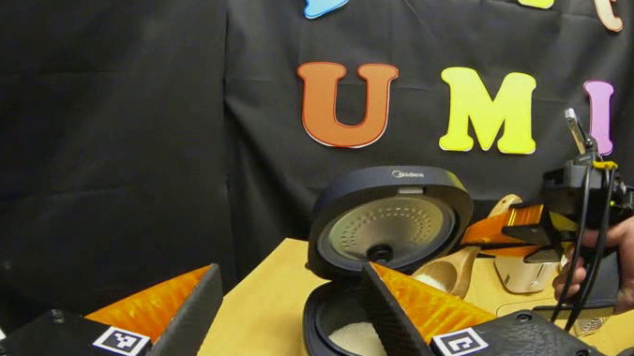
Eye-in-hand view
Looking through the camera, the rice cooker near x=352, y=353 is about 307 mm away.
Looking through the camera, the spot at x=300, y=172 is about 998 mm away.
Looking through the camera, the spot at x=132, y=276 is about 757 mm away.
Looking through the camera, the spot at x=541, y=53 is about 723 mm away.
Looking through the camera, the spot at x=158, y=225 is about 824 mm away.
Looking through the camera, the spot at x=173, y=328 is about 84 mm away.
